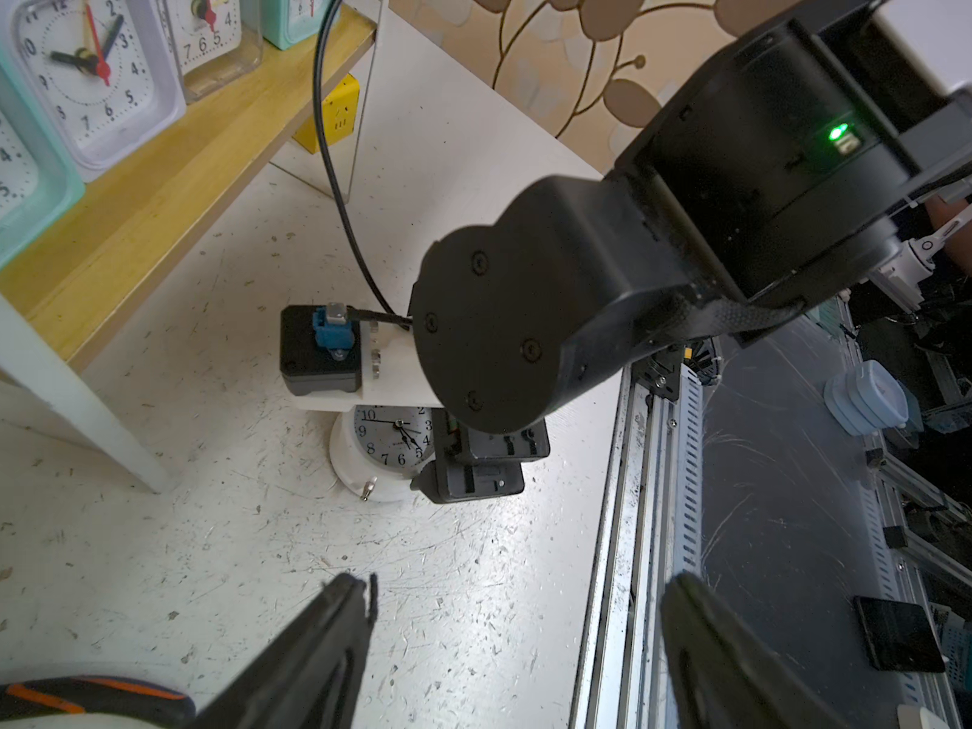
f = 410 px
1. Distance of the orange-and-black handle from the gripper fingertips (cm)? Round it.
26 cm
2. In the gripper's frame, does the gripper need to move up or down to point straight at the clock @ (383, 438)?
down
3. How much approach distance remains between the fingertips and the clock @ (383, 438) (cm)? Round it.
18 cm
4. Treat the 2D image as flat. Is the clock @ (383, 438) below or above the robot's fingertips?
above
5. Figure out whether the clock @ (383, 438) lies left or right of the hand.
left
